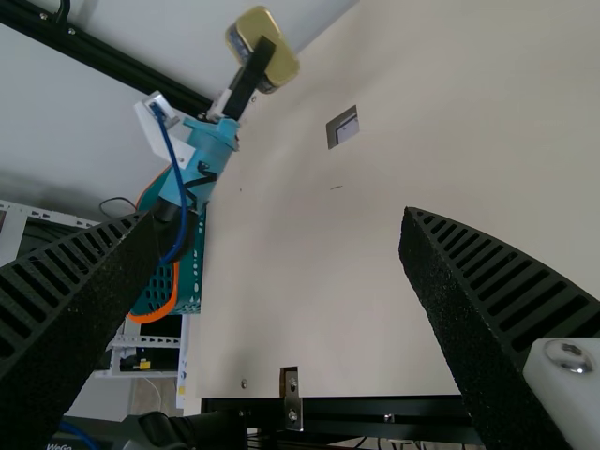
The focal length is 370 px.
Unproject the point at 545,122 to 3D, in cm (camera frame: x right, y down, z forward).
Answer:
(24.2, -10.1, 36.0)

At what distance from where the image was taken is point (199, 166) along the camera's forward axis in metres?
0.429

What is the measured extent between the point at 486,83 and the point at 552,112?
0.276ft

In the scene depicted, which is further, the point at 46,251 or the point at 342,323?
the point at 342,323

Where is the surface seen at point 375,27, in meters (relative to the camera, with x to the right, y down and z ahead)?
(0.116, -0.306, 0.568)

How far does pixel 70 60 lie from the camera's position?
0.761 metres

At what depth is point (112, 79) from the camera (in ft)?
2.679

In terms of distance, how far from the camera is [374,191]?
1.621ft

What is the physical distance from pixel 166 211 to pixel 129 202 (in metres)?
1.037

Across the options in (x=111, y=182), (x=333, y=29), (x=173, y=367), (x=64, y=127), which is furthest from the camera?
(x=173, y=367)

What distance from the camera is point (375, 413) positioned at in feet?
1.359

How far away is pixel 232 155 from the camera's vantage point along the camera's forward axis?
2.621 feet

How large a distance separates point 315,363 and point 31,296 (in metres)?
0.458

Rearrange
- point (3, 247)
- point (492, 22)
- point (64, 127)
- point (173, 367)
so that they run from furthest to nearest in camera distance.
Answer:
point (173, 367)
point (3, 247)
point (64, 127)
point (492, 22)

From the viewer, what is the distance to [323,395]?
0.471 meters

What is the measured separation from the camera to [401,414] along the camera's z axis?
1.289ft

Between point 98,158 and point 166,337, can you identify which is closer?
point 98,158

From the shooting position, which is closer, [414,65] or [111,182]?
[414,65]

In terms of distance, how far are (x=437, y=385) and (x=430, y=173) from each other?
0.770 feet

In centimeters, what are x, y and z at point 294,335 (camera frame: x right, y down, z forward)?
(-0.9, 16.1, 53.5)

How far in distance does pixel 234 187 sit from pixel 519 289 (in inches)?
27.94

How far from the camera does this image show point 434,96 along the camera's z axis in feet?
1.512

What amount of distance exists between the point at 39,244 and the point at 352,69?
1123 mm
